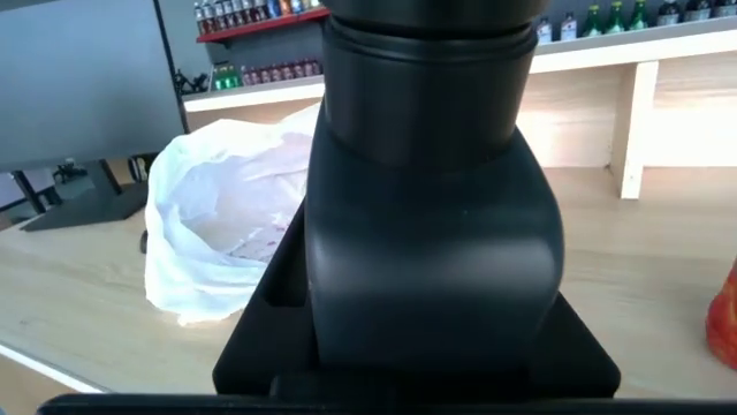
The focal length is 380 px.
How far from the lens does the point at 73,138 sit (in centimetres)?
73.1

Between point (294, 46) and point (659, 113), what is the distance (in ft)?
6.35

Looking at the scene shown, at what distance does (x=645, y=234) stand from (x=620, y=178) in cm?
10.0

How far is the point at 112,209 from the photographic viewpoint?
0.75 meters

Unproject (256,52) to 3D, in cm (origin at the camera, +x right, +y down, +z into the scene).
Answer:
(-63.7, -88.7, 215.9)

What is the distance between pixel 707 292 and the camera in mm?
306

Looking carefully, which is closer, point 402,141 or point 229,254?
point 402,141

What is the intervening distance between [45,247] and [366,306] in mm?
833

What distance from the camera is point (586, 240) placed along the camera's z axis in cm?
39.6

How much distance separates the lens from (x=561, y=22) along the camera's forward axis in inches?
63.08

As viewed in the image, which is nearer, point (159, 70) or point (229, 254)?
point (229, 254)

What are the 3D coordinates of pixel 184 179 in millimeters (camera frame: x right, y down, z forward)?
(-242, -38, 501)

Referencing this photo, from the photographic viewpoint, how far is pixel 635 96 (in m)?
0.40

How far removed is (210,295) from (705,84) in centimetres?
59.6

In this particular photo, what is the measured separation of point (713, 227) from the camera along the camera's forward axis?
37.1 cm

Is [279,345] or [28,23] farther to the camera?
[28,23]

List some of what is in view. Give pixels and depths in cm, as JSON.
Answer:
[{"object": "pump bottle", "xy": [432, 219], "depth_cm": 5.4}, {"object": "white shopping bag", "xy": [225, 231], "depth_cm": 54.3}]

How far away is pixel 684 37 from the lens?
1.187 ft
